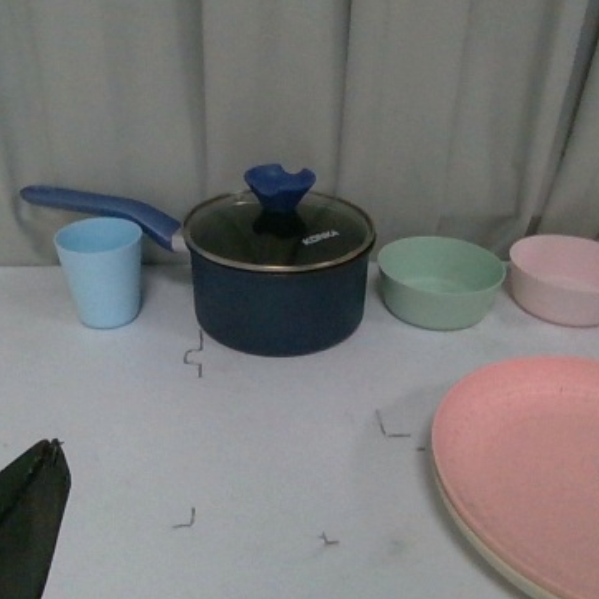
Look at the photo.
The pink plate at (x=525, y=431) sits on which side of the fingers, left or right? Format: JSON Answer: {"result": "right"}
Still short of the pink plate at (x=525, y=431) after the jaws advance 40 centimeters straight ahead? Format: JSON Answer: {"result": false}
